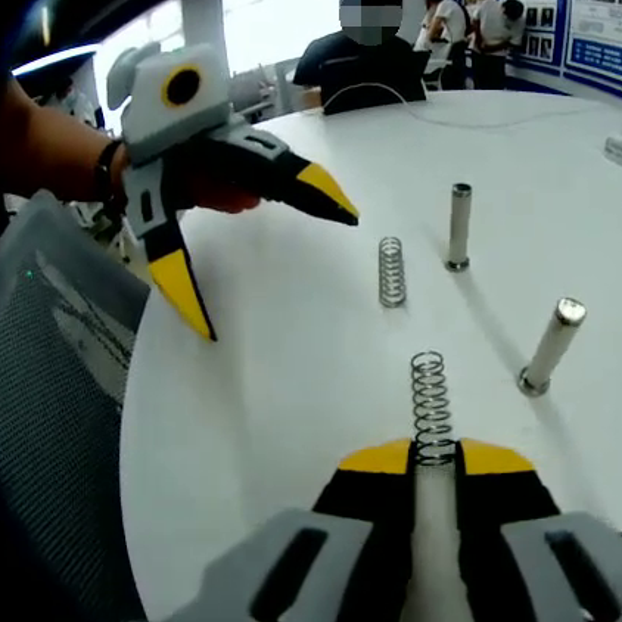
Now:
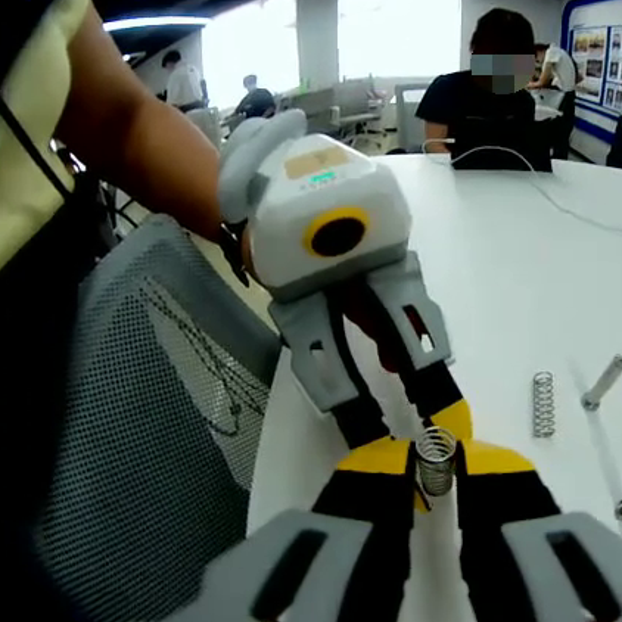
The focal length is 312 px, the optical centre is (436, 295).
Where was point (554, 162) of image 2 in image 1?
[429, 93]
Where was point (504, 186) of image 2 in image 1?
[373, 117]
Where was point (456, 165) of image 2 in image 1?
[326, 111]
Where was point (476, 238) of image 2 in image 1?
[335, 157]
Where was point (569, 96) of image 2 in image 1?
[459, 46]
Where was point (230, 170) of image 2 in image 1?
moved
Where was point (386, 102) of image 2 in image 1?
[278, 88]
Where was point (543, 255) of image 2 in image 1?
[403, 156]
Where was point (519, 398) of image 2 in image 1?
[367, 273]
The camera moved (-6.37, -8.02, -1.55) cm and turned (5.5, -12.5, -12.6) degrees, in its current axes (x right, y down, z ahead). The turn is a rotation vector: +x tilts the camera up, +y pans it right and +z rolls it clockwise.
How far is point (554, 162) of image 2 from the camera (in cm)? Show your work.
Match in image 1: (429, 93)
Lens distortion: too large to triangulate
Depth by eye ≈ 70.3 cm
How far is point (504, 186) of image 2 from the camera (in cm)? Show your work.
Match in image 1: (373, 117)
Lens distortion: too large to triangulate
Depth by eye ≈ 55.1 cm
